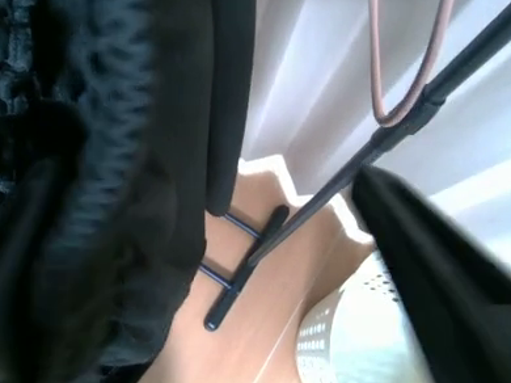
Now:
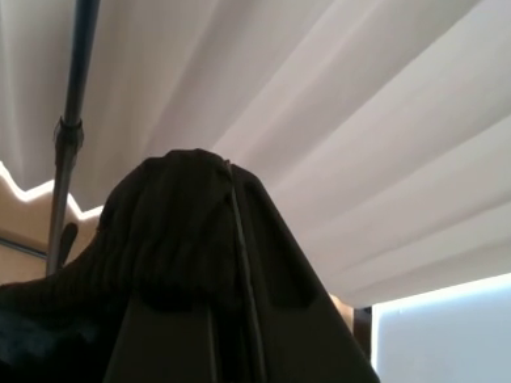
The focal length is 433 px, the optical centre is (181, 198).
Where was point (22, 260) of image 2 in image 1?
[229, 230]
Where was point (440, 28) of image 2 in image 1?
out of view
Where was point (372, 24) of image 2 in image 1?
out of view
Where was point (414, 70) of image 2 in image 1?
out of view
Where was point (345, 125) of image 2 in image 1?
out of view
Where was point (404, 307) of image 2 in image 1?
out of view
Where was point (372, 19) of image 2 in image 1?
out of view
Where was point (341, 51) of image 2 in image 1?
out of view
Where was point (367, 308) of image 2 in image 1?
out of view
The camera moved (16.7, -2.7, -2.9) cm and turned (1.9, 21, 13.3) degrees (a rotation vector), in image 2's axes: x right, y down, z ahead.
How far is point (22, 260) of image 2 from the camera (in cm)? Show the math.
In image 1: (229, 230)
Lens distortion: small
With the camera's turn undone = (229, 230) rotated by (-1.9, -21, -13.3) degrees = (77, 252)
Disparity in x = 77 - 22 = 55 px
Pixels from centre = 77 - 181 = -104 px
Depth = (focal length * move right - pixels from centre * move ahead) / disparity = (433 * 16.7 - (-104) * (-2.9)) / 55 = (7231.1 - 301.6) / 55 = 6929.5 / 55 = 126.0 cm
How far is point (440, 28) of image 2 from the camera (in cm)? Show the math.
In image 1: out of view, so can't triangulate
Depth ~ 55.2 cm
